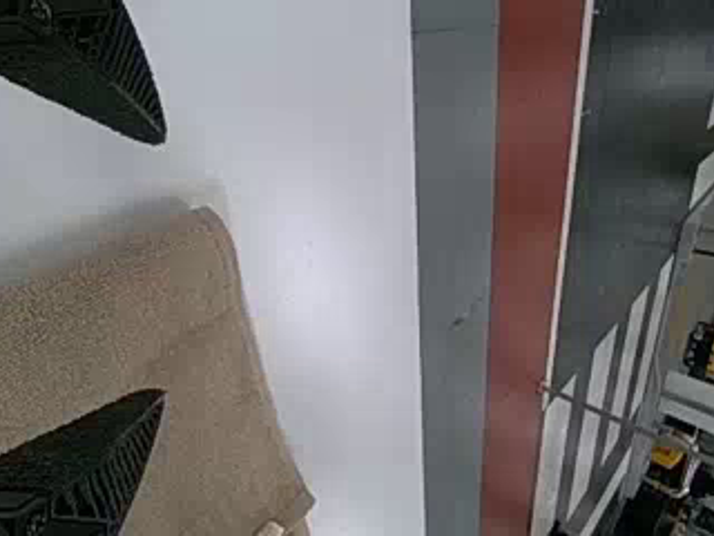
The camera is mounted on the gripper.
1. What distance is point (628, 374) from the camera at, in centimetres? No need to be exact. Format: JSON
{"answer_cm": 555}
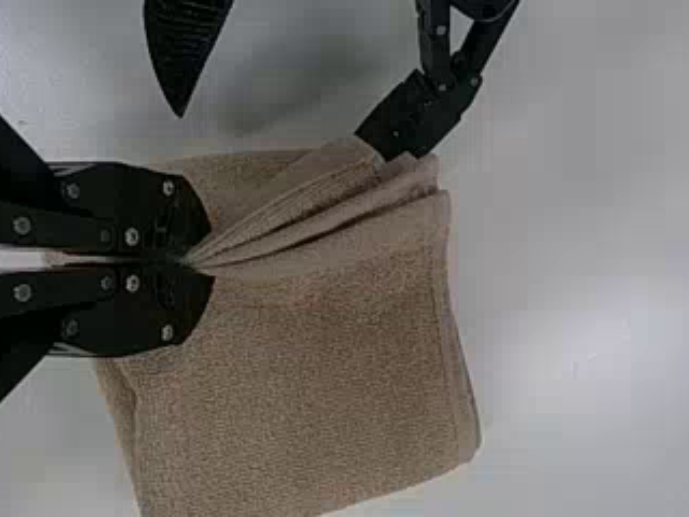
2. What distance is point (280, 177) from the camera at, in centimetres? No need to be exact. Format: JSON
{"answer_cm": 24}
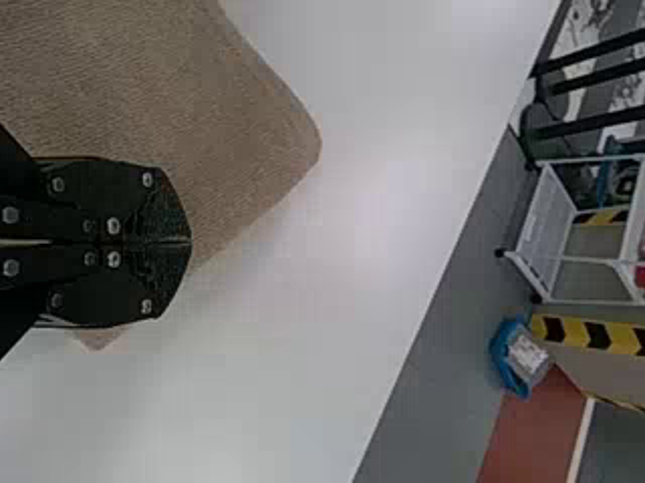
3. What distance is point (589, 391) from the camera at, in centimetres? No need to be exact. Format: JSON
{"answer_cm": 235}
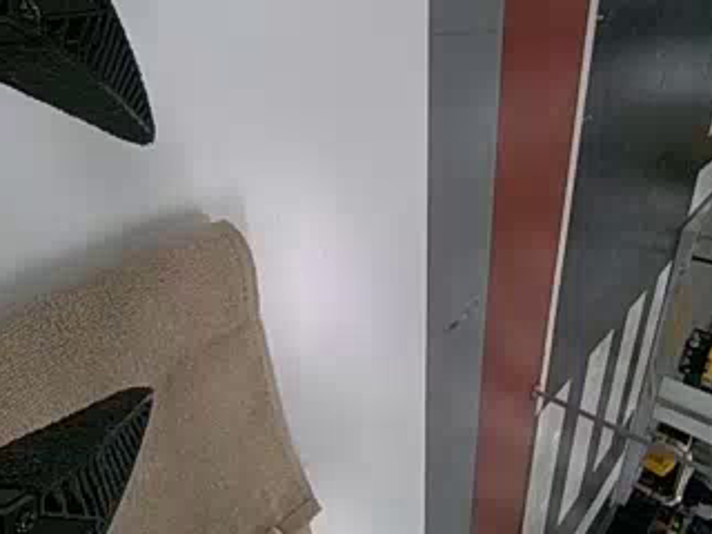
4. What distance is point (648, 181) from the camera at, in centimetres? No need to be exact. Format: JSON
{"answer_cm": 414}
